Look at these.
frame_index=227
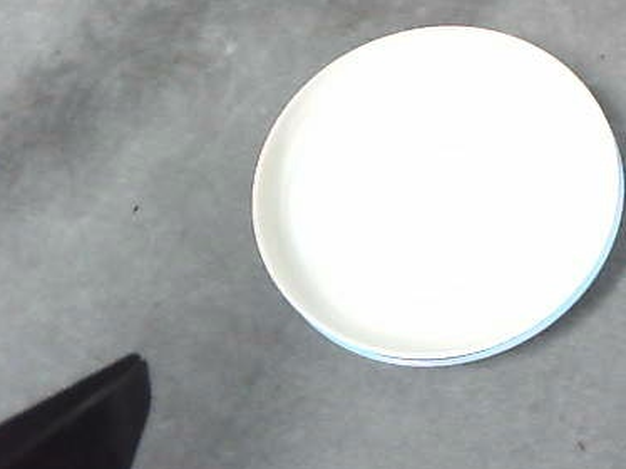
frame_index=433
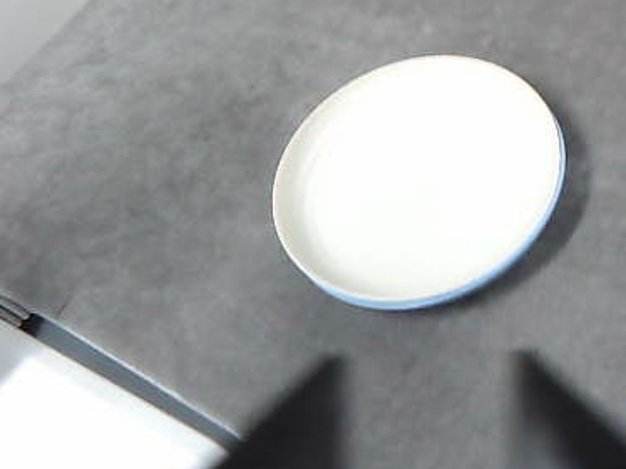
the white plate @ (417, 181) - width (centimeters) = 20.1
